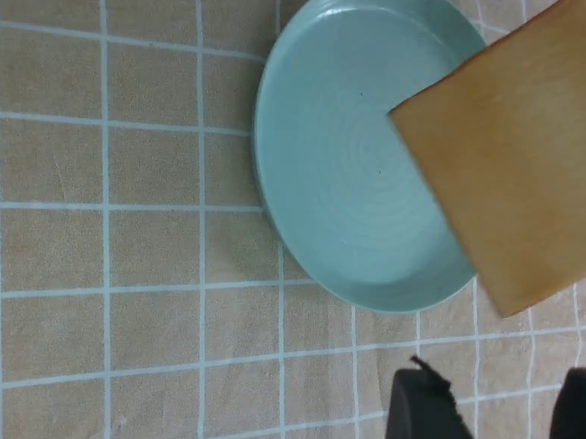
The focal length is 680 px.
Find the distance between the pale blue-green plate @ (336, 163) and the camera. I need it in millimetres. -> I'd say 385 mm.
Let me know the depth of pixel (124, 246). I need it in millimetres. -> Somewhere near 319 mm.
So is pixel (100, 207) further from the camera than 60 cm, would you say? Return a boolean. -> false
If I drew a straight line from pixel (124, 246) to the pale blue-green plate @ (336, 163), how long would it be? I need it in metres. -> About 0.131 m apart.
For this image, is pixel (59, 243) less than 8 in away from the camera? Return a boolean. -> false
